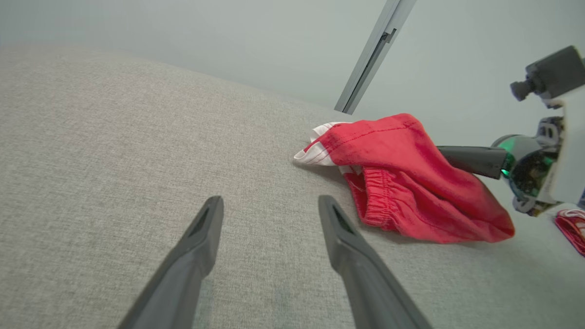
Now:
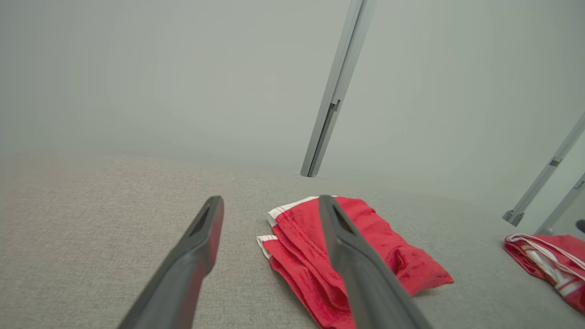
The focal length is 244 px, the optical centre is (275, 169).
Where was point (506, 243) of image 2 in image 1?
[559, 217]
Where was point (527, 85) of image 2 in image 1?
out of view
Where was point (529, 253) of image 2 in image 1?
[583, 231]
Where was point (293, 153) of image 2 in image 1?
[328, 89]
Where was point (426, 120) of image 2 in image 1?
[489, 71]
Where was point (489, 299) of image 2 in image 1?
[541, 271]
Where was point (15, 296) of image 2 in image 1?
[6, 182]
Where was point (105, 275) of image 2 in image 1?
[113, 174]
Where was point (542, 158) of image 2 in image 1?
out of view
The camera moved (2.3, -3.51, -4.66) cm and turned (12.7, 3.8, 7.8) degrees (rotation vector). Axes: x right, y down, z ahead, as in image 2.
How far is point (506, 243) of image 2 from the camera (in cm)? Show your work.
Same point in image 1: (559, 217)
Lens distortion: too large to triangulate
Depth ≈ 39.8 cm
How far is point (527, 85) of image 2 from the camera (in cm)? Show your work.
Same point in image 1: out of view, so can't triangulate
Depth ≈ 75.6 cm
